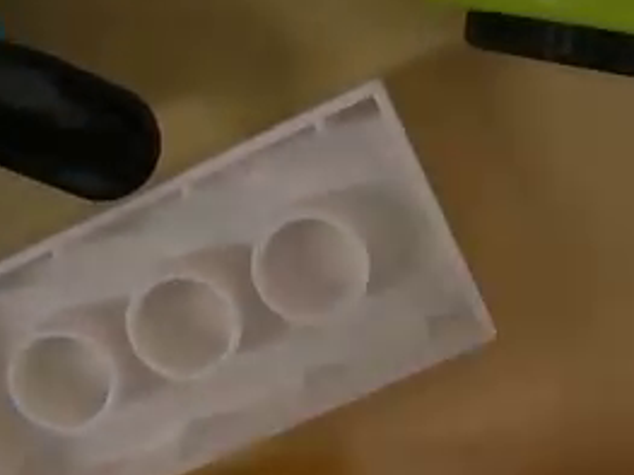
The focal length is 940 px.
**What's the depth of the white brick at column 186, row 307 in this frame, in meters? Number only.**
0.117

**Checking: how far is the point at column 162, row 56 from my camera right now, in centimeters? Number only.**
11.8

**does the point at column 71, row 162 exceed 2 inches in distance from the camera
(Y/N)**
Y

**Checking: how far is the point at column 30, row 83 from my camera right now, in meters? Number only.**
0.098

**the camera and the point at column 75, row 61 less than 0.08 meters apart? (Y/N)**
N

